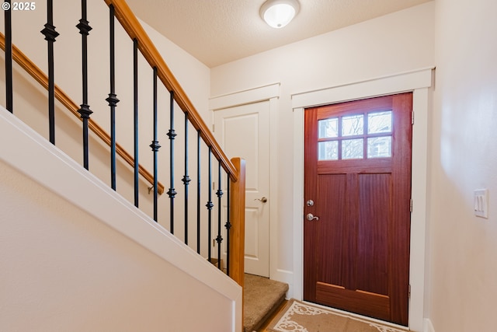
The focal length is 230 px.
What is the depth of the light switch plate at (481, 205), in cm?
94.4
